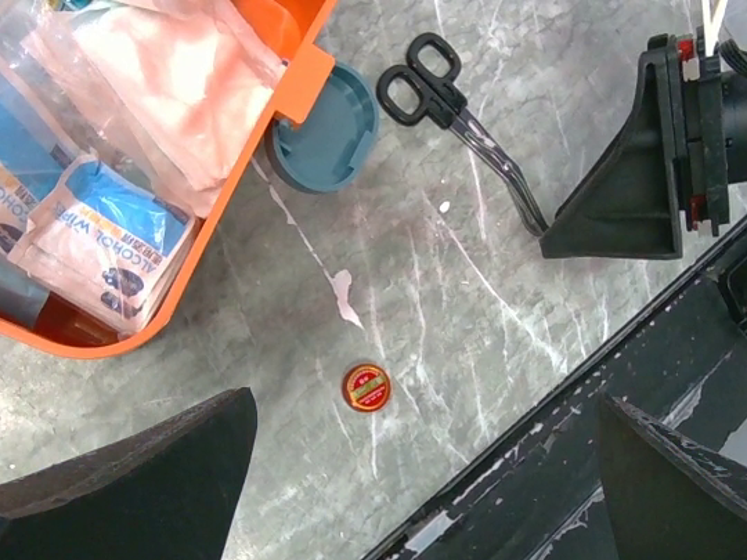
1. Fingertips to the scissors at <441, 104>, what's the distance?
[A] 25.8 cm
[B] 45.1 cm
[A] 25.8 cm
